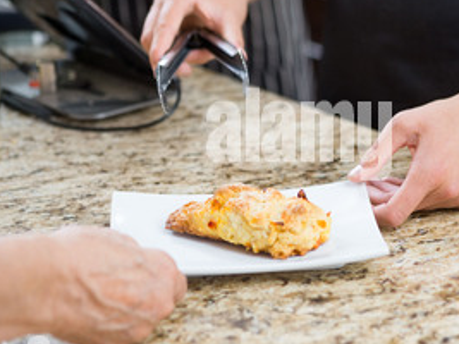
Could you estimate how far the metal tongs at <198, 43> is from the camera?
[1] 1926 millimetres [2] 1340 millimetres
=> 2
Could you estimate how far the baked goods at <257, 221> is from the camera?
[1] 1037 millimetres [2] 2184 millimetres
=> 1
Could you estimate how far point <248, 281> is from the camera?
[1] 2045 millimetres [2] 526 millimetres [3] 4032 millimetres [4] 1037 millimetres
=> 4
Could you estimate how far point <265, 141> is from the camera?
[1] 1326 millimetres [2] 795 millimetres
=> 1
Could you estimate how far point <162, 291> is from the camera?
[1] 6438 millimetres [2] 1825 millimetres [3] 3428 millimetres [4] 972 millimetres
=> 4
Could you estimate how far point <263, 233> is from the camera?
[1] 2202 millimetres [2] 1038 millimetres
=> 2
